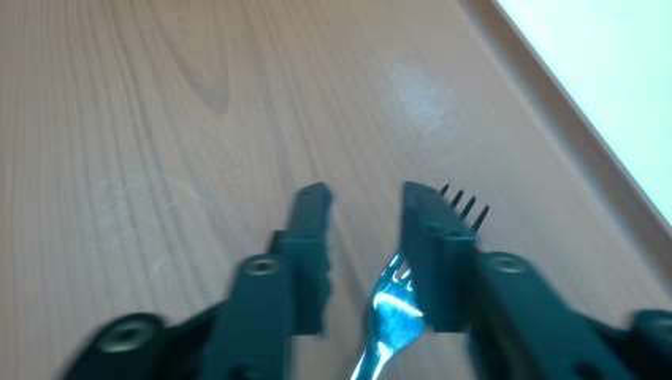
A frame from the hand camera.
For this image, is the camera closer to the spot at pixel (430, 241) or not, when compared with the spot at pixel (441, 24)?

Yep

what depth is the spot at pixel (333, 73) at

Maybe 17.5 cm.

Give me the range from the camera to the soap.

I don't see any soap in this image.

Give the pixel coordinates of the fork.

(392, 304)

